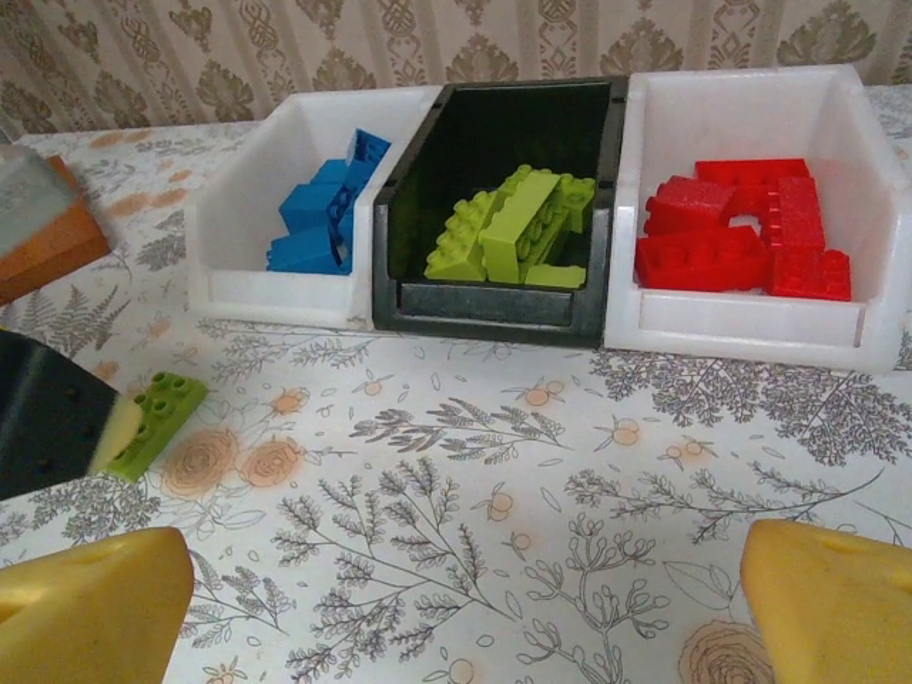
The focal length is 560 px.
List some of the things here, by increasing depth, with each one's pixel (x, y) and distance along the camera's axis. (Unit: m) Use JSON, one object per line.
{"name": "red toy brick", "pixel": [795, 272], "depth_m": 0.257}
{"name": "green toy brick", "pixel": [546, 275], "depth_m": 0.294}
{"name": "green toy brick", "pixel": [525, 218], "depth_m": 0.294}
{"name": "red toy brick", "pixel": [793, 217], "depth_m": 0.297}
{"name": "red toy brick", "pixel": [718, 260], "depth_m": 0.302}
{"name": "green toy brick", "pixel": [458, 255], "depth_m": 0.305}
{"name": "white plastic bin", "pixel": [824, 116], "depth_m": 0.314}
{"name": "red toy brick", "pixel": [680, 204], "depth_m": 0.317}
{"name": "red toy brick", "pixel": [751, 180], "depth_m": 0.341}
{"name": "blue toy brick", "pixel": [311, 251], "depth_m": 0.346}
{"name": "white plastic bin", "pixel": [232, 218], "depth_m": 0.348}
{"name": "green toy brick", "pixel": [576, 195], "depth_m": 0.359}
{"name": "blue toy brick", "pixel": [308, 204], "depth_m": 0.383}
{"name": "black plastic bin", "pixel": [473, 136], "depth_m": 0.387}
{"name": "blue toy brick", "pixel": [364, 146], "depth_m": 0.393}
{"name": "blue toy brick", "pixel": [332, 171], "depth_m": 0.412}
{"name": "orange box", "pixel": [74, 240], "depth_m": 0.440}

